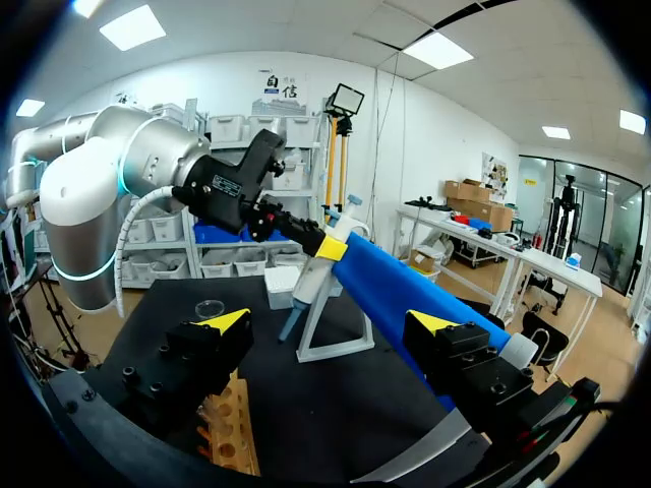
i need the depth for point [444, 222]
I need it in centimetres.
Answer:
About 182.9 cm.
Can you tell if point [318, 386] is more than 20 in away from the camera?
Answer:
No
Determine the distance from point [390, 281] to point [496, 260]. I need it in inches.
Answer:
It comes to 149.7 in.
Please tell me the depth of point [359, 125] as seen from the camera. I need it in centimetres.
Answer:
It's roughly 231.1 cm from the lens.
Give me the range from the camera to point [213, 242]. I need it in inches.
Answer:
63.9 in.
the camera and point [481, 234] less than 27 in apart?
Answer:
No
